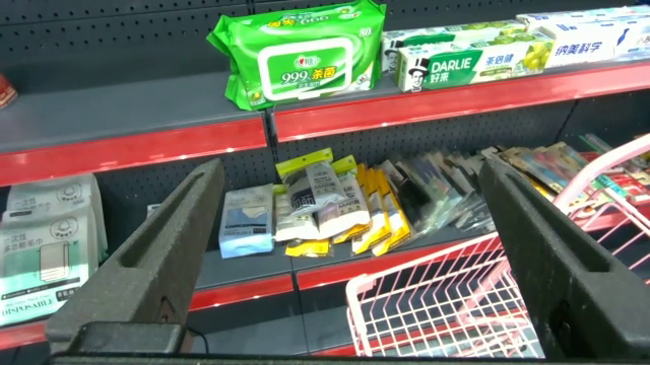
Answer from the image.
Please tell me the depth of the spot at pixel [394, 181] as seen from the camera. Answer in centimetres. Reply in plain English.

Looking through the camera, the spot at pixel [394, 181] is about 94.2 cm away.

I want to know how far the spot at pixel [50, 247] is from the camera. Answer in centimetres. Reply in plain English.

The camera sees the spot at pixel [50, 247] at a depth of 70.1 cm.

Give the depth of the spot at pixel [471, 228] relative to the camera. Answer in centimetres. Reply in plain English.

The z-distance from the camera to the spot at pixel [471, 228] is 89.7 cm.

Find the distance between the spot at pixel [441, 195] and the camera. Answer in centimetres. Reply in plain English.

The camera sees the spot at pixel [441, 195] at a depth of 91.3 cm.

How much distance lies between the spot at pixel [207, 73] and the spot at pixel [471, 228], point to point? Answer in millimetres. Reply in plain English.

The spot at pixel [207, 73] and the spot at pixel [471, 228] sit about 748 mm from each other.

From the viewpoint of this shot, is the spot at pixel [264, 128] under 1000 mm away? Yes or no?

yes

